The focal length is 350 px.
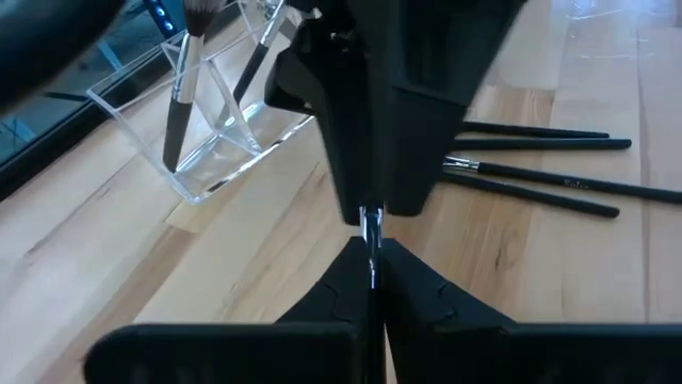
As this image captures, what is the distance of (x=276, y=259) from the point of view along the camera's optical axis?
18.8 cm

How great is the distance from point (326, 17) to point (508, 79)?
0.187 m

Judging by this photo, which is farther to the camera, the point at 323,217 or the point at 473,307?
the point at 323,217

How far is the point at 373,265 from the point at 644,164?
0.554ft

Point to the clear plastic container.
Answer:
[217, 144]

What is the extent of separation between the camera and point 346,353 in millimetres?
36

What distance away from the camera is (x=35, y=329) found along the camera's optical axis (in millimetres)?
196

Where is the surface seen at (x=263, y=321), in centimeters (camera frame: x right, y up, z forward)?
(-3.9, -6.2, 17.1)

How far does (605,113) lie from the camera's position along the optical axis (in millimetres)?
201

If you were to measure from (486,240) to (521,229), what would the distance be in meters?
0.018

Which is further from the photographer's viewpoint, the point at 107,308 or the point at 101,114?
the point at 101,114

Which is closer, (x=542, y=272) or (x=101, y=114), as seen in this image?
(x=542, y=272)

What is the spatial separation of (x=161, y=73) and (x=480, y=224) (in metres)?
0.399

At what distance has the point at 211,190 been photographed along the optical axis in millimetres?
241

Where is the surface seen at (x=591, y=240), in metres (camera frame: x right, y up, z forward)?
(0.112, -0.020, 0.154)

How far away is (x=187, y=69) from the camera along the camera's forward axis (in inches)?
7.55

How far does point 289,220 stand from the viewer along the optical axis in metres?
0.206

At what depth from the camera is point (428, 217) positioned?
183mm
